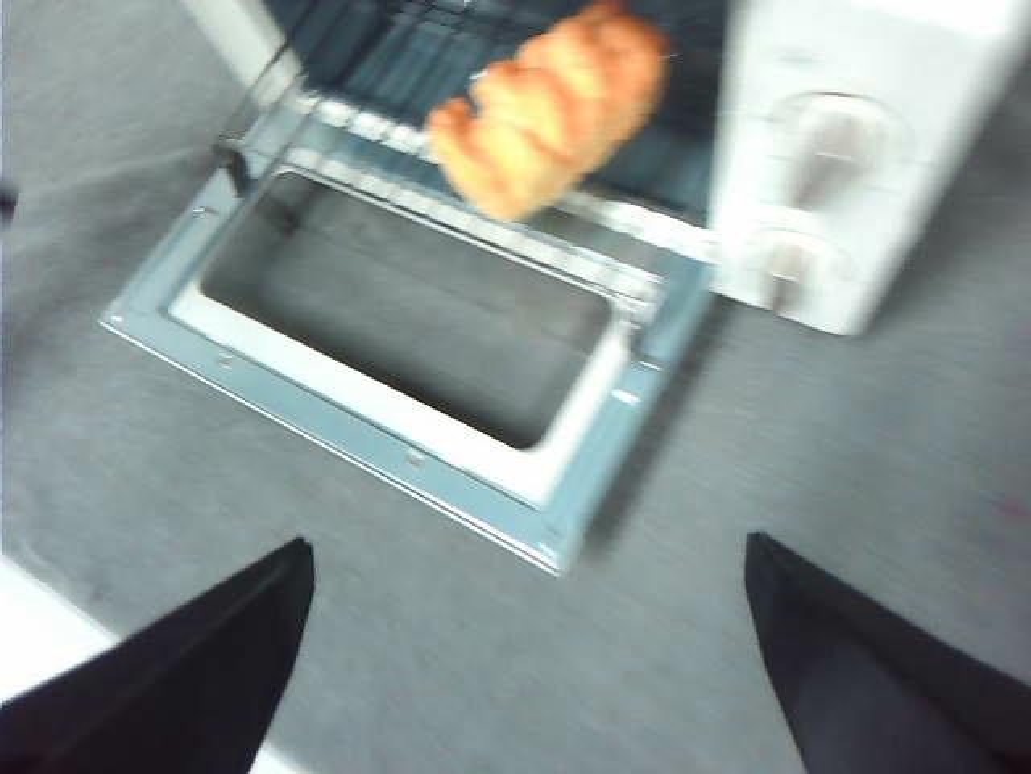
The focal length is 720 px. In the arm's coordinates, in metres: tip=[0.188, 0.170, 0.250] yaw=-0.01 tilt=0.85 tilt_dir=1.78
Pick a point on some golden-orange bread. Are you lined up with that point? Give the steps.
Golden-orange bread: at (556, 105)
Where the gripper would land if lowered vertically: (649, 671)
Gap right in the image ≈ -0.013 m
Gap up in the image ≈ 0.211 m
Image right, in the arm's axes = (cos(yaw), sin(yaw)) = (cos(-0.01), sin(-0.01)) = (1.000, -0.010)
Image up, in the arm's axes = (-sin(yaw), cos(yaw)) = (0.010, 1.000)
Move = gap right × image right + gap up × image up = -0.013 × (1.000, -0.010) + 0.211 × (0.010, 1.000) = (-0.011, 0.211) m
New position = tip + move = (0.188, 0.170) + (-0.011, 0.211) = (0.177, 0.381) m
Distance to move = √((-0.011)² + 0.211²) = 0.211 m
Lined up (within 0.02 m)? 0.211 ≥ 0.02, so no
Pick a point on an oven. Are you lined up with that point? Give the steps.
Oven: at (485, 362)
Where the gripper would land if lowered vertically: (649, 671)
Gap right in the image ≈ -0.078 m
Gap up in the image ≈ 0.159 m
Image right, in the arm's axes = (cos(yaw), sin(yaw)) = (cos(-0.01), sin(-0.01)) = (1.000, -0.010)
Image up, in the arm's axes = (-sin(yaw), cos(yaw)) = (0.010, 1.000)
Move = gap right × image right + gap up × image up = -0.078 × (1.000, -0.010) + 0.159 × (0.010, 1.000) = (-0.076, 0.160) m
New position = tip + move = (0.188, 0.170) + (-0.076, 0.160) = (0.112, 0.330) m
Distance to move = √((-0.076)² + 0.160²) = 0.177 m
Lined up (within 0.02 m)? 0.177 ≥ 0.02, so no
